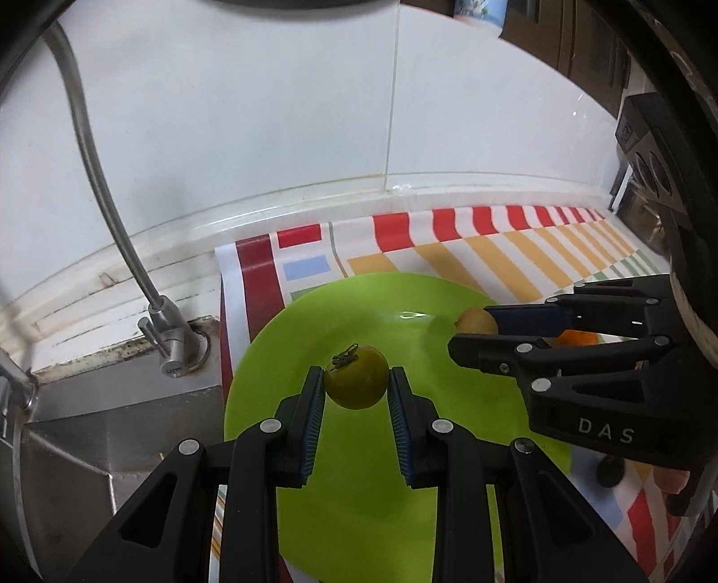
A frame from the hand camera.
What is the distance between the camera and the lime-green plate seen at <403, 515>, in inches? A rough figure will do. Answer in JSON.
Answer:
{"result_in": 5}
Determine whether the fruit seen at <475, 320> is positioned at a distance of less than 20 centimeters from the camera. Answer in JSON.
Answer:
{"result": true}
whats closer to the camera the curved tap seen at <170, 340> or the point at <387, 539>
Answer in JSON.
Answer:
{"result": "point at <387, 539>"}
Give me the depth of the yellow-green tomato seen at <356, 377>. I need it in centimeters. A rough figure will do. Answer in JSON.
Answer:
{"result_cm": 10}
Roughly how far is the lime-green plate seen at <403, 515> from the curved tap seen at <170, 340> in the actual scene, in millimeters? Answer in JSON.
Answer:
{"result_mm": 184}
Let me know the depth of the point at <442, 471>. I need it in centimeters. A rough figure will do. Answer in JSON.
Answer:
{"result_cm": 6}
